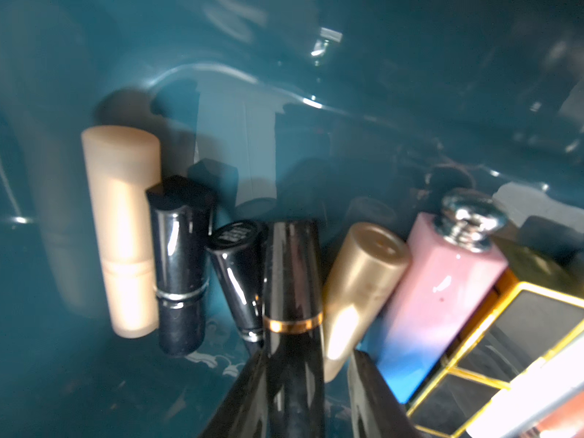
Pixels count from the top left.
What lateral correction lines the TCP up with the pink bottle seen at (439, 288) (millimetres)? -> Right: 36 millimetres
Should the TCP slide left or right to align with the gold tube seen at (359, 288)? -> Right
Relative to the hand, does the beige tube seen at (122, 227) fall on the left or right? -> Left
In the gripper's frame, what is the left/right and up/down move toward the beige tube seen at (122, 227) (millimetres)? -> Left: 63 millimetres / up: 48 millimetres
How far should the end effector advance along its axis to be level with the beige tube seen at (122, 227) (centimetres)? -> Approx. 1.0 centimetres
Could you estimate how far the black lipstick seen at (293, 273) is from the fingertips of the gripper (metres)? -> Approx. 0.043 metres
